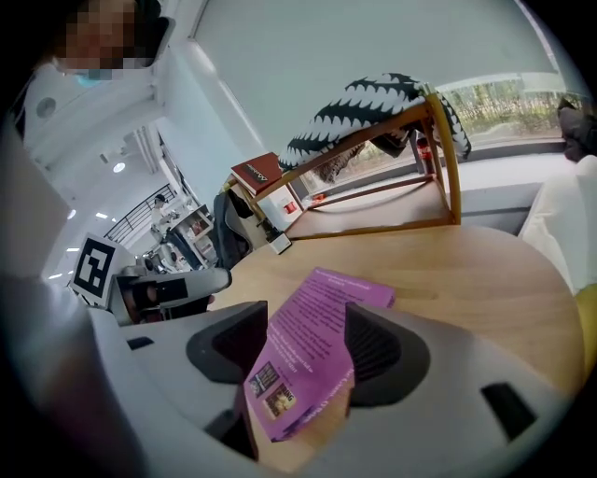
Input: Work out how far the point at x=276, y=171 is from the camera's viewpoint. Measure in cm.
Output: Roughly 60.1 cm.
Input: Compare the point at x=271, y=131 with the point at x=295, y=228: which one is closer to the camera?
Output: It looks like the point at x=295, y=228 is nearer.
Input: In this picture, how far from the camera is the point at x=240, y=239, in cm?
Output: I'd say 83.8 cm.
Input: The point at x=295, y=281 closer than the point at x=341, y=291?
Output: Nope
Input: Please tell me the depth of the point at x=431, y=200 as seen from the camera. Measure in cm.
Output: It's about 30.0 cm away.
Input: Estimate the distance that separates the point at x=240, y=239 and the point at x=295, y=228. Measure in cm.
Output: Best guess: 39.4 cm.
